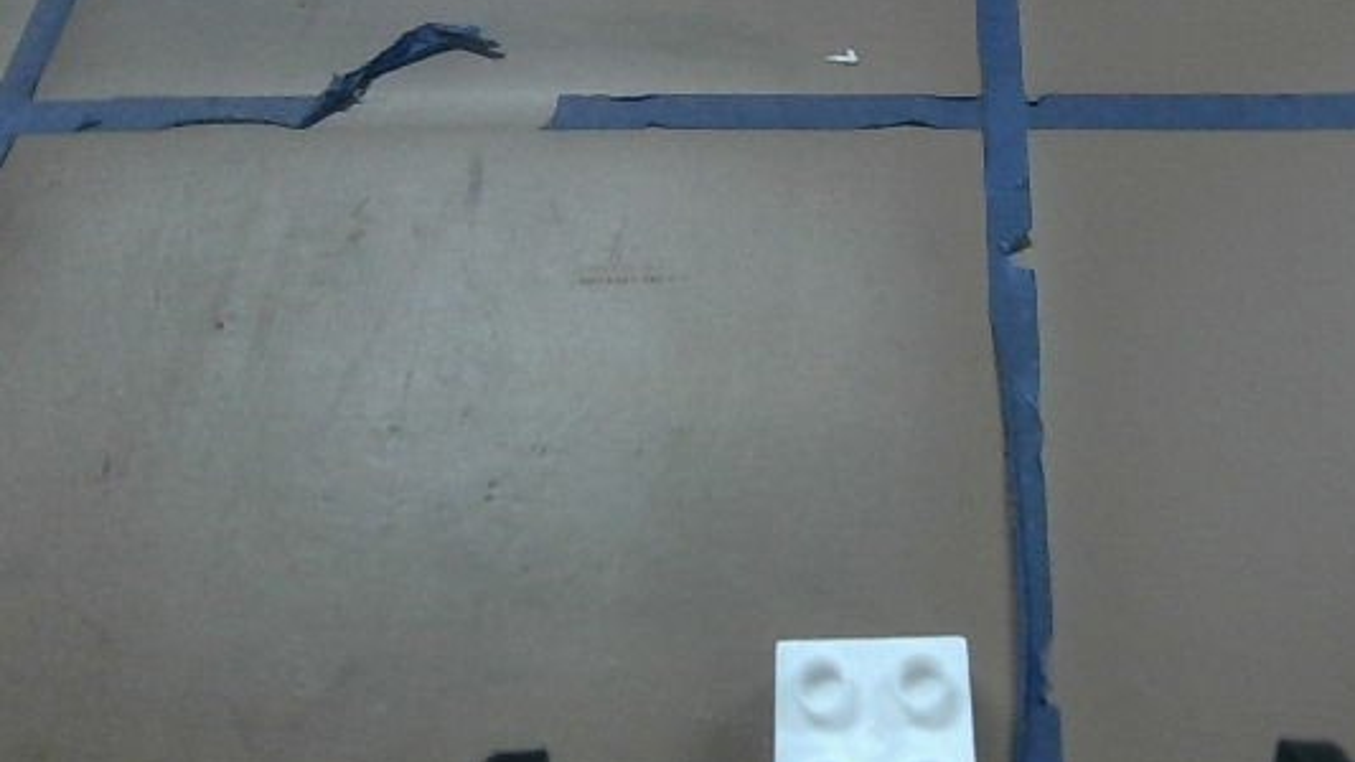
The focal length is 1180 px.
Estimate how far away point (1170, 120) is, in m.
0.27
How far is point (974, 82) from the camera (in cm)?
27.5
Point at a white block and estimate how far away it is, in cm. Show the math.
Location: (873, 712)
Endpoints: (776, 748), (972, 748)
Apparent size = 972 - 776 = 196 px
Real size ≈ 3.1 cm
Distance = focal length · real size / apparent size = 1180 · 3.1 / 196 = 18.7 cm
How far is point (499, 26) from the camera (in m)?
0.29
